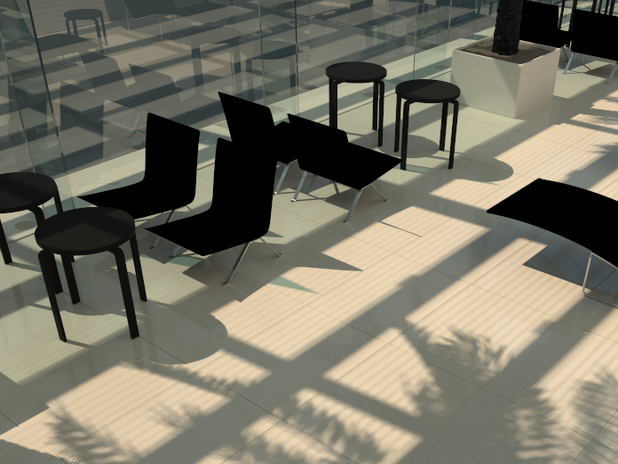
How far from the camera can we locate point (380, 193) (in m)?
7.73

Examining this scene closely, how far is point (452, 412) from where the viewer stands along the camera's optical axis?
195 inches

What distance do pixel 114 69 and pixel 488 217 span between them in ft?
12.2

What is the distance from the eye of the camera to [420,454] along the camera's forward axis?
4.60 m

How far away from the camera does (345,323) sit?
592 centimetres

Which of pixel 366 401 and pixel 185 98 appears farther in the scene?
pixel 185 98

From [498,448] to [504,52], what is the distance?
674 cm

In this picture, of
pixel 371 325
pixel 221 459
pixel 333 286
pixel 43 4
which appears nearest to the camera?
pixel 221 459

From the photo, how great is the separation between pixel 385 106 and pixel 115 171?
3972mm

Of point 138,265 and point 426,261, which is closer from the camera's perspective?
point 138,265

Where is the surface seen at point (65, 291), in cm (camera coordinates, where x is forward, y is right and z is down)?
(641, -196, 49)

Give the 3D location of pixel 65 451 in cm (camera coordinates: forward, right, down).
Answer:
(472, -150, 134)

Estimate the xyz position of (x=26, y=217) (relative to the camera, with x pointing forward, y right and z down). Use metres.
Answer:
(7.21, -2.51, -0.10)

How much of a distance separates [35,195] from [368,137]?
4.35 meters

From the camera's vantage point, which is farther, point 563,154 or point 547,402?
point 563,154

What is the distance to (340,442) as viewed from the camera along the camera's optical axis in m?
4.72

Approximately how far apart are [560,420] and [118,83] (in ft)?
16.5

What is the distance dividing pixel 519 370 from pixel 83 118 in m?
4.51

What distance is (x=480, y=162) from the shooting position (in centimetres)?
872

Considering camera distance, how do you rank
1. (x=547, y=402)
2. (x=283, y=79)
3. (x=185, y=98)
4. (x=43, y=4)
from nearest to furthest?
1. (x=547, y=402)
2. (x=43, y=4)
3. (x=185, y=98)
4. (x=283, y=79)

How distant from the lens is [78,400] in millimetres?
5153

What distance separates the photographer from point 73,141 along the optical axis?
24.2 feet

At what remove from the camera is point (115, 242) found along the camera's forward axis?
5484 millimetres
